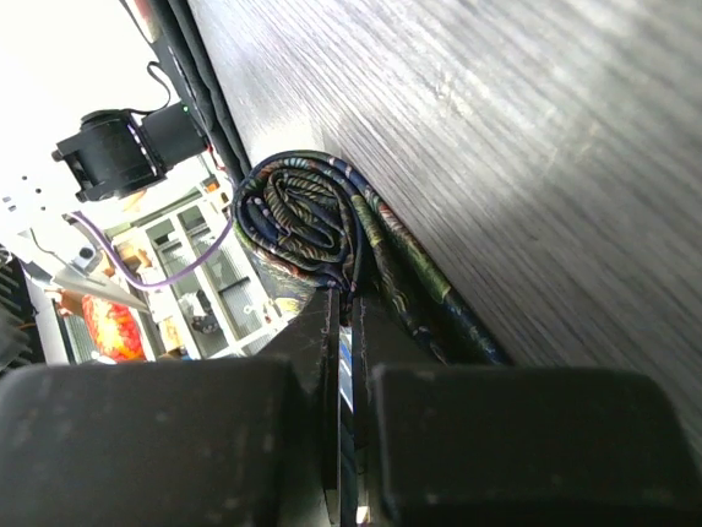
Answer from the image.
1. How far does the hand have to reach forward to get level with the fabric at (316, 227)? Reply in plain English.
The fingertips would draw even with the fabric at (316, 227) after a forward move of 0.8cm.
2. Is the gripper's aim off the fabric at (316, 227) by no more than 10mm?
Nope
